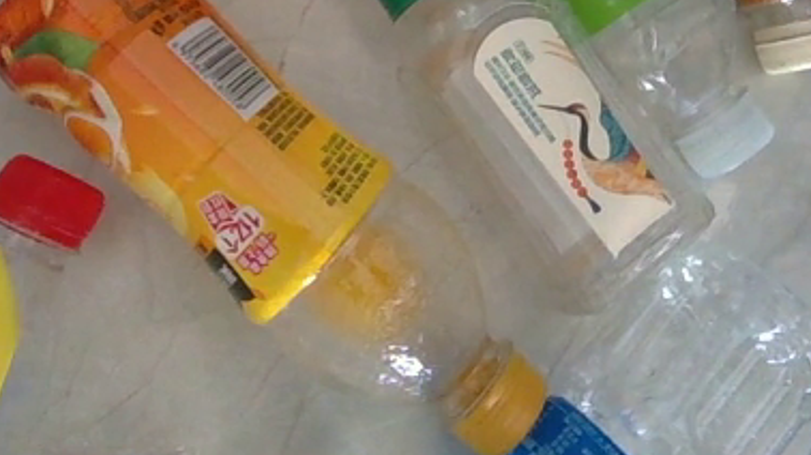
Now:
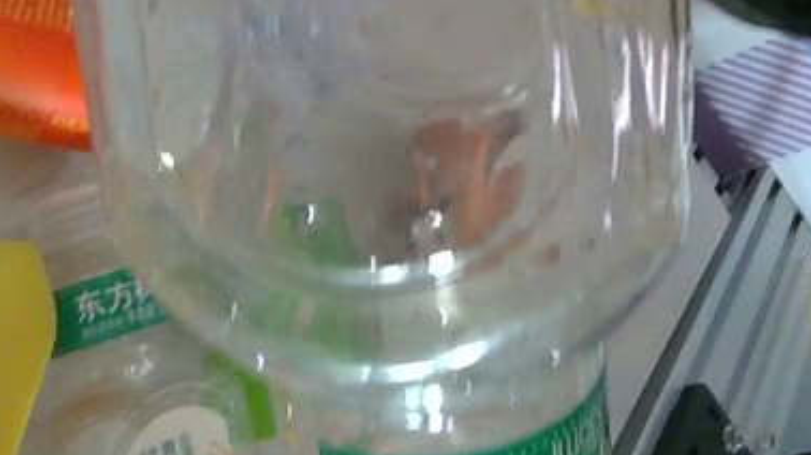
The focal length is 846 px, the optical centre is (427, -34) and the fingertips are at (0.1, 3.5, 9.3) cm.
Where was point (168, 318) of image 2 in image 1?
out of view
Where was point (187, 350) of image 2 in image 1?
out of view
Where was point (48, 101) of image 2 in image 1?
out of view
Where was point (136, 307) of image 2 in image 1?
out of view
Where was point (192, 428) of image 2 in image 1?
[522, 35]
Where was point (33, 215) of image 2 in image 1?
out of view
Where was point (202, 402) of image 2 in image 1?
[525, 14]
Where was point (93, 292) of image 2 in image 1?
out of view
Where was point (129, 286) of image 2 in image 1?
out of view
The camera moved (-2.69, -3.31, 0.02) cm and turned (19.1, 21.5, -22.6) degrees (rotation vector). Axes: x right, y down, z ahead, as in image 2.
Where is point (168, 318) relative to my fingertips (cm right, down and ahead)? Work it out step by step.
Same point in image 1: out of view, so can't triangulate
Depth ~ 26.0 cm
Right of the camera = (x - centre x) * depth / focal length = (168 - 427) * 26.0 / 846 = -8.0 cm
Down from the camera = (y - centre y) * depth / focal length = (318 - (-34)) * 26.0 / 846 = 10.8 cm
From the fingertips = (right, down, depth) - fingertips = (-8.0, 10.8, 26.0) - (0.1, 3.5, 9.3) = (-8.1, 7.3, 16.7) cm
Is that point where the fingertips would close? no
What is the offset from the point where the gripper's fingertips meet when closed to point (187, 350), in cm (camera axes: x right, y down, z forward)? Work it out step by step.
Same point in image 1: out of view, so can't triangulate
Depth ~ 25.9 cm
Right of the camera ~ -7.4 cm
Down from the camera ~ 11.9 cm
From the fingertips = (right, down, depth) - fingertips = (-7.4, 11.9, 25.9) - (0.1, 3.5, 9.3) = (-7.5, 8.4, 16.6) cm
Is that point where the fingertips would close? no
